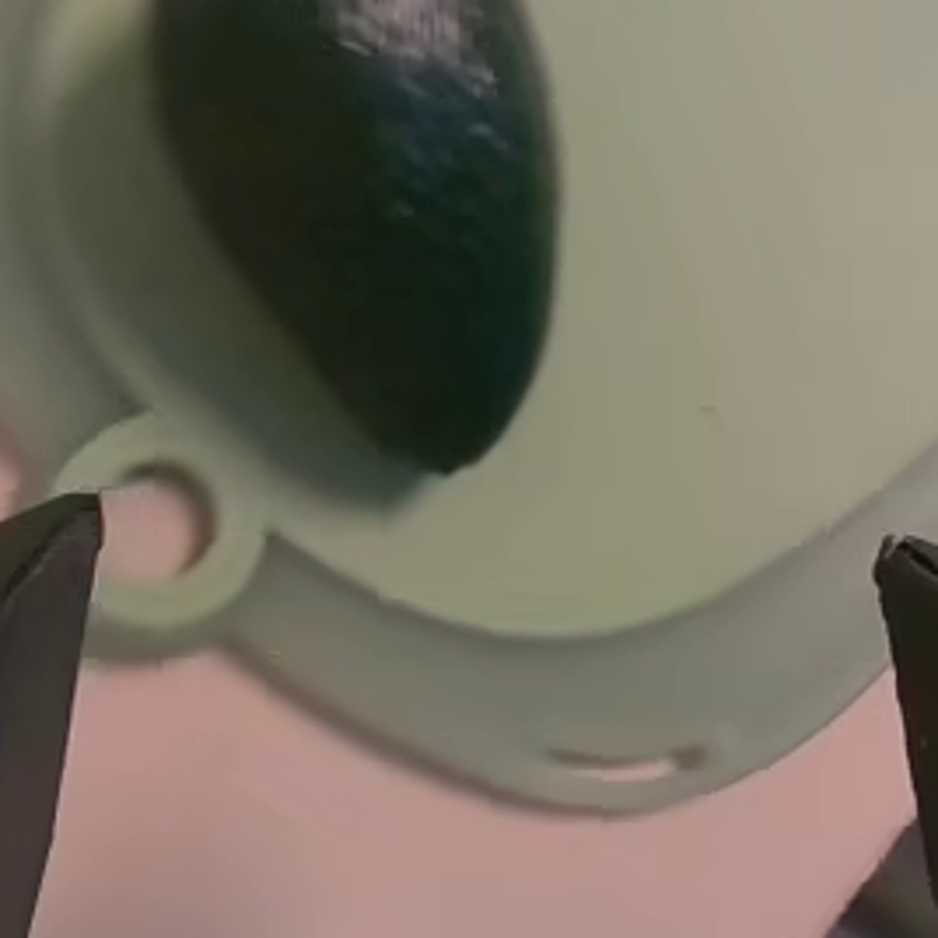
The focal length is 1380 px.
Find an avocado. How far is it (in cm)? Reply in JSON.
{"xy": [351, 89], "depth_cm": 19.6}
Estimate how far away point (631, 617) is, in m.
0.244
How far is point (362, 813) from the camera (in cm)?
24.3
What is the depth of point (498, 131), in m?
0.202
